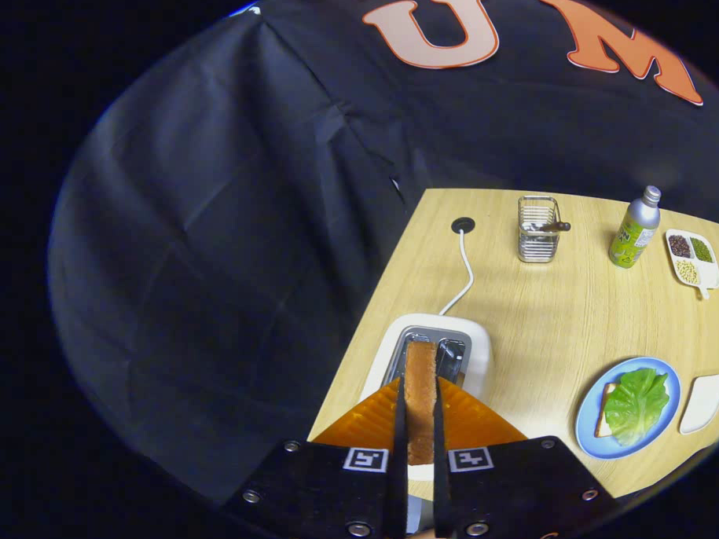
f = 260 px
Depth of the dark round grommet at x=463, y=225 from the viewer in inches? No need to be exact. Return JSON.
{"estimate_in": 22}
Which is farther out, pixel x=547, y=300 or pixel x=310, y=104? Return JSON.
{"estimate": "pixel x=310, y=104"}
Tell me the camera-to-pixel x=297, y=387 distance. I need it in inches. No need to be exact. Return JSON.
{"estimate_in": 31}
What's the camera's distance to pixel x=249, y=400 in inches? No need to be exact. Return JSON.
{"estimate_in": 25}
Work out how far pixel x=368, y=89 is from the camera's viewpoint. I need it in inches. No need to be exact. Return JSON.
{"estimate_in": 23}
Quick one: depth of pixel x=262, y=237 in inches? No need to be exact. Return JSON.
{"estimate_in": 27}
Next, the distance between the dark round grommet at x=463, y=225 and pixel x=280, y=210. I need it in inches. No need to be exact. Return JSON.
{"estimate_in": 20}
